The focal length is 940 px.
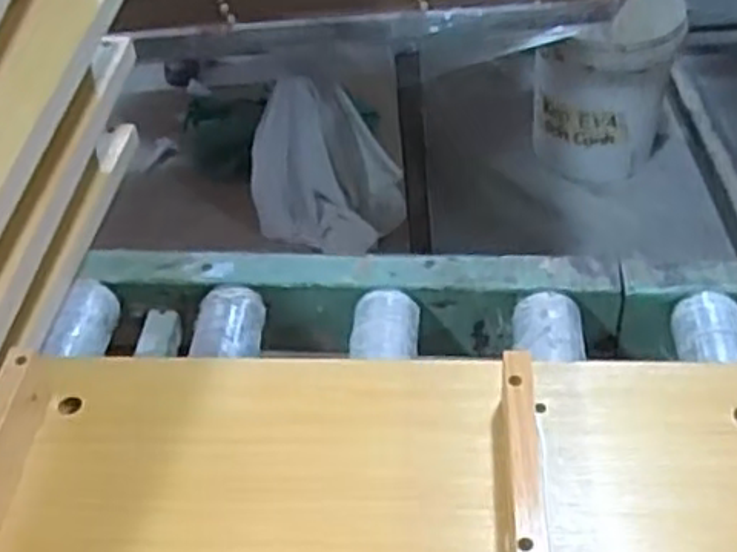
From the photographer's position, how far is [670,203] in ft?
6.50

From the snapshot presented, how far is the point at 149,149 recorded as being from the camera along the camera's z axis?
77.89 inches

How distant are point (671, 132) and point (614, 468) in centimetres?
157.4

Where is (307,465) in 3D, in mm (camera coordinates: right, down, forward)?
(-46, 144, 709)

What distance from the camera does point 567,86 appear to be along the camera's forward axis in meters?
1.91

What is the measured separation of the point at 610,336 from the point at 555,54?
110.5cm

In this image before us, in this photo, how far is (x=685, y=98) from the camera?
2.14 metres

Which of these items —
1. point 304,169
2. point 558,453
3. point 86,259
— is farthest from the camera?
point 304,169

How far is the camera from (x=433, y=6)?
1280 millimetres

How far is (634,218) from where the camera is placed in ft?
6.54

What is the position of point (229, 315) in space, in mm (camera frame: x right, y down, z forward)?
(-131, 37, 879)

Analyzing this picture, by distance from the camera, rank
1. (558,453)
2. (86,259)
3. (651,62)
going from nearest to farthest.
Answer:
(558,453) < (86,259) < (651,62)

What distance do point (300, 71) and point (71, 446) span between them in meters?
0.96

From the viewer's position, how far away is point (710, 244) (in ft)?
6.23

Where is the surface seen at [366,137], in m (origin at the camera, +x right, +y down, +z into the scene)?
(-0.004, -0.251, 1.692)

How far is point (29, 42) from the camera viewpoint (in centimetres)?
82.3

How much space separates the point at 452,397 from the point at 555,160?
4.657 feet

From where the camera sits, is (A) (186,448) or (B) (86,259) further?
(B) (86,259)

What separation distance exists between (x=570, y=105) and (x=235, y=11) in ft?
2.89

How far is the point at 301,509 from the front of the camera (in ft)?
2.25

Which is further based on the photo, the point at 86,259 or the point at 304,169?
the point at 304,169

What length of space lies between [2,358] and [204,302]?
206 mm

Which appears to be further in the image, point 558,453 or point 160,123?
point 160,123
